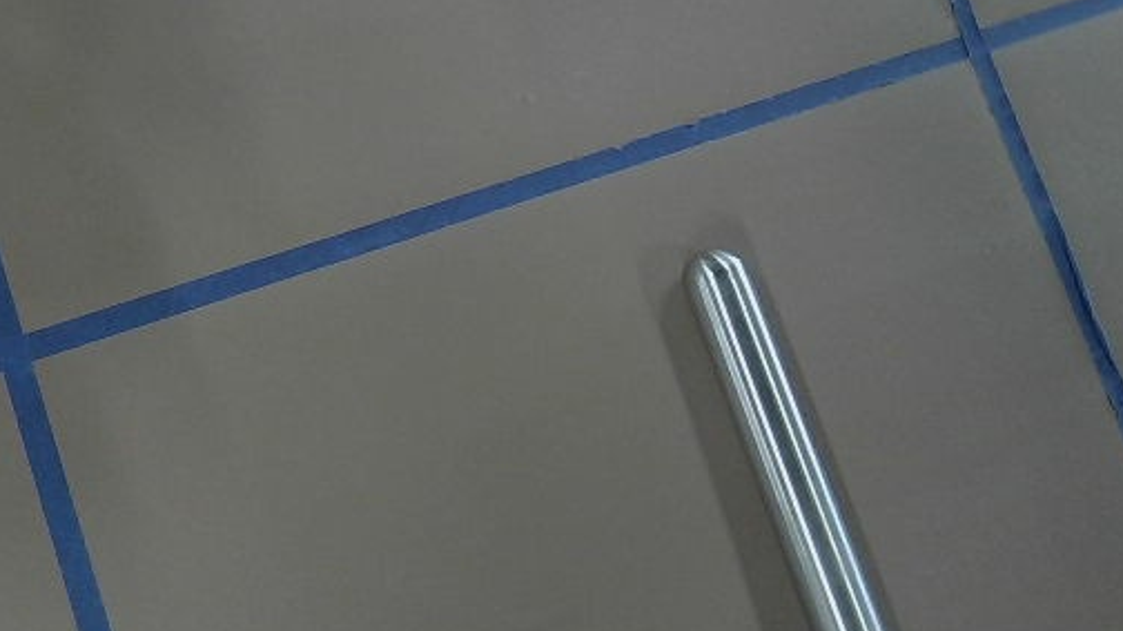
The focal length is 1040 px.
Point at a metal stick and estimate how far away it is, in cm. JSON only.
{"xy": [798, 502], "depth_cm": 38.0}
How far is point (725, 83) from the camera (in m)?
0.417
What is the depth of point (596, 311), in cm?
39.5
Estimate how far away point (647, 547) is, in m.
0.384
